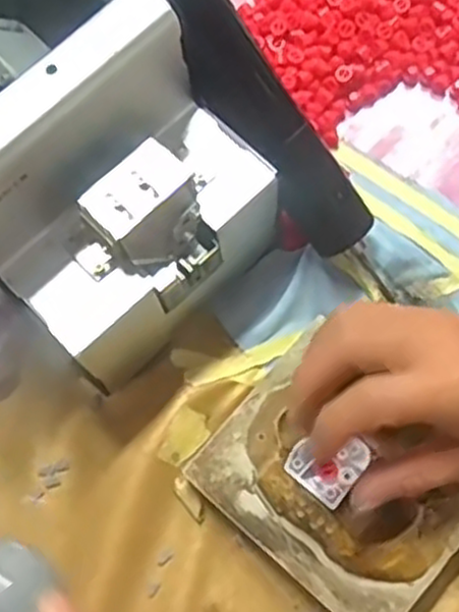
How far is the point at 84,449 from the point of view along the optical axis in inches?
15.50

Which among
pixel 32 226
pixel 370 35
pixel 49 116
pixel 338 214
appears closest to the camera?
pixel 49 116

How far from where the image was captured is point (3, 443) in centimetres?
40.2

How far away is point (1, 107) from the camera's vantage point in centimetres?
29.8

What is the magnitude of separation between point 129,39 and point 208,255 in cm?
10.0

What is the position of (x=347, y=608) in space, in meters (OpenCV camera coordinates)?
(0.052, 0.133, 0.341)

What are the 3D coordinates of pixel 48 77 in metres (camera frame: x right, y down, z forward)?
(-0.071, -0.089, 0.299)

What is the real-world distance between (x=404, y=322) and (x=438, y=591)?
0.441ft

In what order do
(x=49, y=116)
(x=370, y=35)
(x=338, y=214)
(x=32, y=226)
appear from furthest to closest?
1. (x=370, y=35)
2. (x=338, y=214)
3. (x=32, y=226)
4. (x=49, y=116)

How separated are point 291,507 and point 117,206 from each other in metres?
0.15

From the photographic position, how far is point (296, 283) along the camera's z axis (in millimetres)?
407

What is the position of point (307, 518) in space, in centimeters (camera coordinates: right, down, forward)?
(3.5, 9.5, 34.7)

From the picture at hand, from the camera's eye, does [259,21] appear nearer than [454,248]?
No

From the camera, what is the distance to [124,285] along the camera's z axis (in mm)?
337

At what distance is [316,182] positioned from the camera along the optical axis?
0.37m

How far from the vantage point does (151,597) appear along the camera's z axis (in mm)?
371

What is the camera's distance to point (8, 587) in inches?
8.45

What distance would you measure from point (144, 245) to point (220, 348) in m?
0.09

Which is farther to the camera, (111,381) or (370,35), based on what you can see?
(370,35)

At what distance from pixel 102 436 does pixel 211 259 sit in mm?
109

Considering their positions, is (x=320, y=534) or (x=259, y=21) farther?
(x=259, y=21)

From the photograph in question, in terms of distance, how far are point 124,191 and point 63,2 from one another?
12.5 cm

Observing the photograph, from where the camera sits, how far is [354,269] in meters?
0.41
